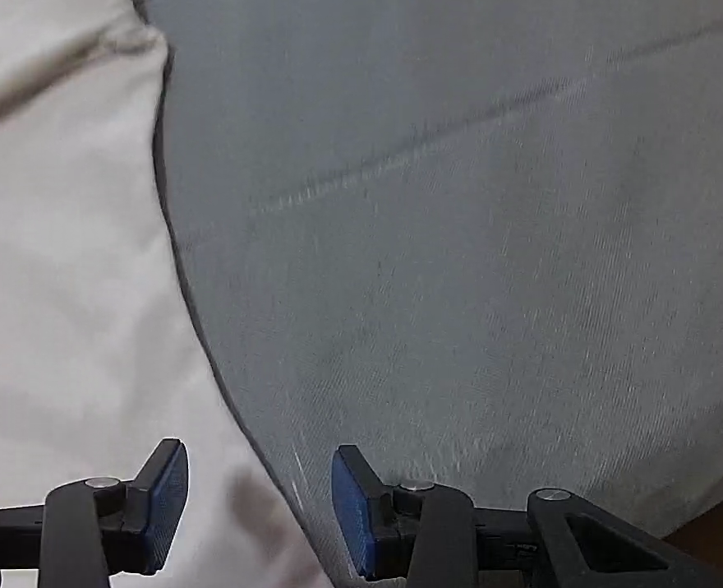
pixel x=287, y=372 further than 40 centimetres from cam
No.
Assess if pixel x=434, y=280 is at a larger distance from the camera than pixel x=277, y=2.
No.
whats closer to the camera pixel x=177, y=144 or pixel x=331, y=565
Pixel x=331, y=565.
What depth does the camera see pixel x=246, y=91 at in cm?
Around 29.4 centimetres.
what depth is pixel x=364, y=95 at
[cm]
Around 28.2 centimetres.
